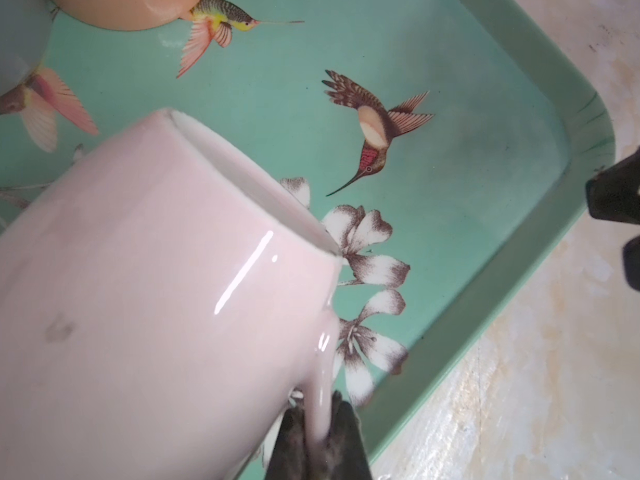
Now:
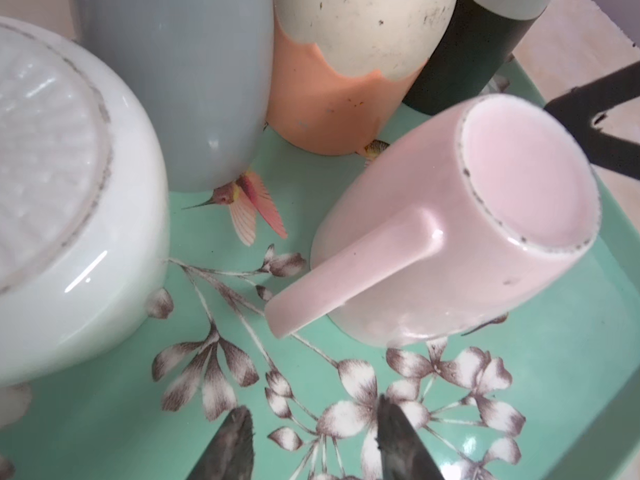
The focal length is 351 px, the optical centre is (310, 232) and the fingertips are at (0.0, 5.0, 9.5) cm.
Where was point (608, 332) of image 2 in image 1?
[515, 156]
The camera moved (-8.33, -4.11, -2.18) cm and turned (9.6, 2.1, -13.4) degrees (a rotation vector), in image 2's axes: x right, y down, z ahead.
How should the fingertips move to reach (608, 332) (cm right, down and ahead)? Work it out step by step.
Same point in image 1: (515, 156)
Lens distortion: small
With the camera's turn undone = (515, 156) rotated by (-9.6, -2.1, 13.4) degrees = (501, 263)
Disparity in x = 501 - 608 = -107 px
Pixels from centre = 501 - 310 = 191 px
Depth = (focal length * move right - pixels from centre * move ahead) / disparity = (351 * (-8.33) - 191 * (-2.18)) / (-107) = (-2923.83 - (-416.38)) / (-107) = -2507.45 / (-107) = 23.4 cm
Right of the camera: about 19.9 cm
Down from the camera: about 6.3 cm
Offset = (right, down, depth) - fingertips = (19.9, 6.3, 23.4) - (0.0, 5.0, 9.5) = (19.9, 1.3, 13.9) cm
Between the fingers? no
